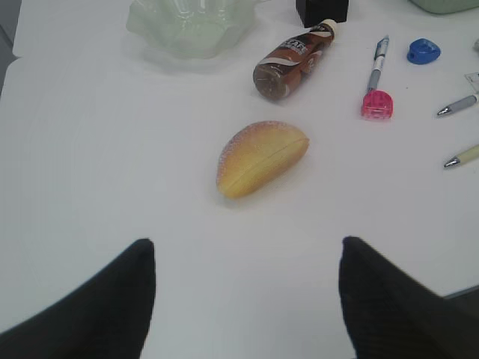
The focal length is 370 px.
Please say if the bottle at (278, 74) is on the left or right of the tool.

Right

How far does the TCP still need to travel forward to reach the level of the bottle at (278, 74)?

~0.384 m

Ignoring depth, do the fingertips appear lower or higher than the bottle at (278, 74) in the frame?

Lower

